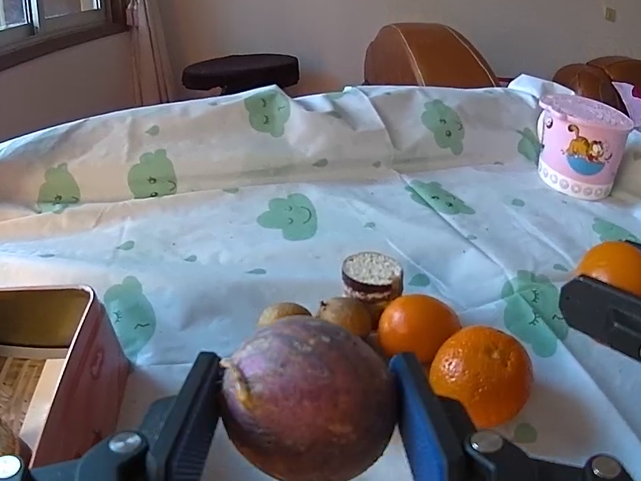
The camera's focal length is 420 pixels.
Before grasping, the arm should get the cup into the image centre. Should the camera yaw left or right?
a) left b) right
b

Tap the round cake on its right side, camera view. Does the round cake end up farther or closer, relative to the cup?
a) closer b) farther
b

